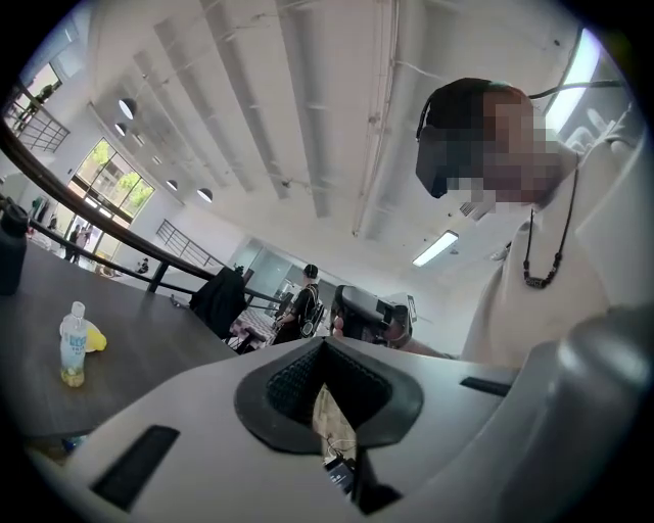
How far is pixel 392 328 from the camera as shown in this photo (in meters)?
0.242

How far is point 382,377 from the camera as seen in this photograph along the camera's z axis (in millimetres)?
60

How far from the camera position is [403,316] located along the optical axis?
24.7 cm

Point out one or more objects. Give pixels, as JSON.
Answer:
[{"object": "small bottle", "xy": [72, 342]}, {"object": "dark table", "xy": [123, 337]}]
